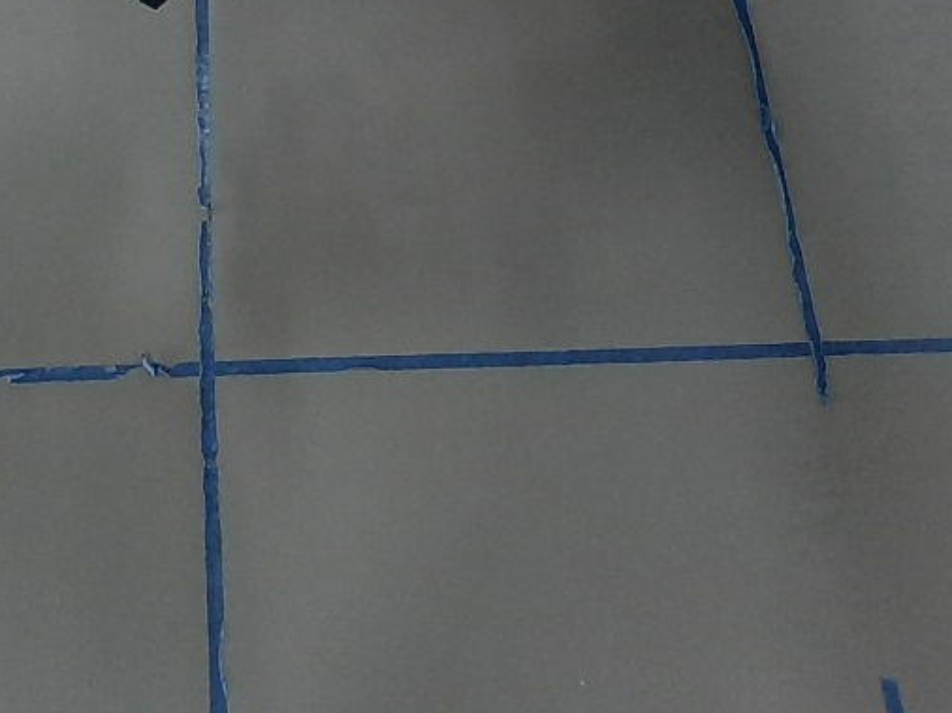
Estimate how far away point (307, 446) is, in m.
0.816
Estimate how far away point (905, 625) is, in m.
0.784
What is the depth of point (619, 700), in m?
0.760
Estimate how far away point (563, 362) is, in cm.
84.5
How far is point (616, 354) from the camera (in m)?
0.849
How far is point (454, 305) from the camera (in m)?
0.856
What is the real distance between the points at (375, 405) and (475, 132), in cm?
21.3
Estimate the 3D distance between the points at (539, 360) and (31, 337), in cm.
33.0
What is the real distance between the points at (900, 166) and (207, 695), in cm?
59.4
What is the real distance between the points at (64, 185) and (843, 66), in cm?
56.8
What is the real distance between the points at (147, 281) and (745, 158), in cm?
42.8
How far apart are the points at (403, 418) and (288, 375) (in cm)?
7.8
